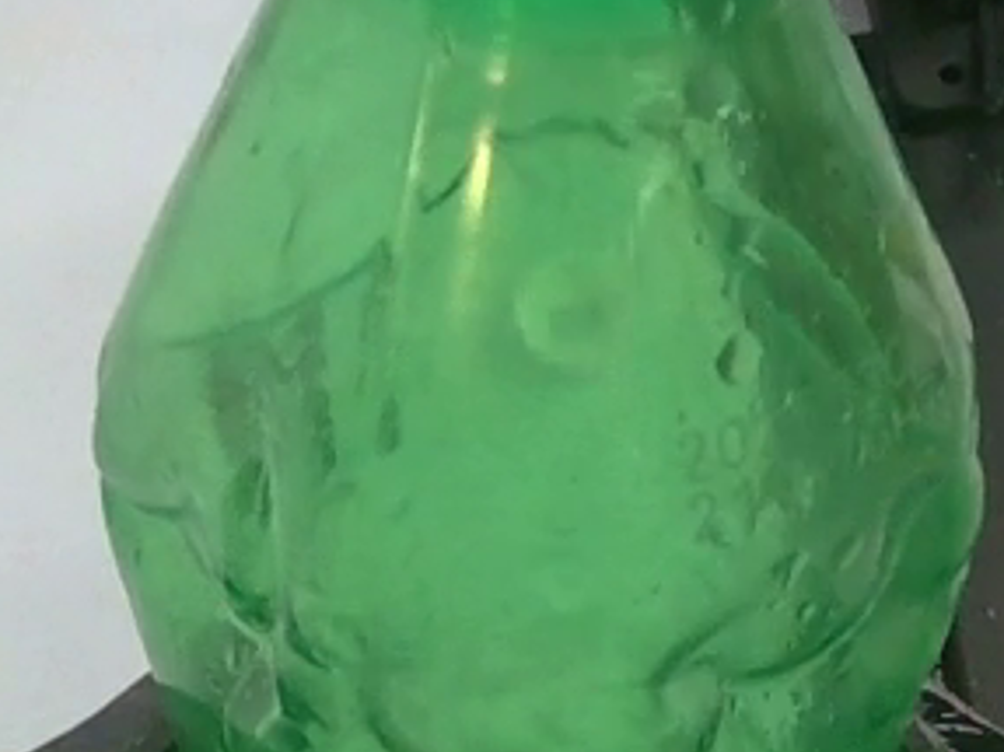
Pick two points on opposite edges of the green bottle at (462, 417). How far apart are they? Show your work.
Physical size: about 6.1 cm
Opposite edges: (96, 417), (977, 417)
Size in the image = 977 - 96 = 881 px
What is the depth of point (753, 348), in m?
0.08
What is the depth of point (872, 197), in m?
0.08
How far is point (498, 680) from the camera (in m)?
0.09
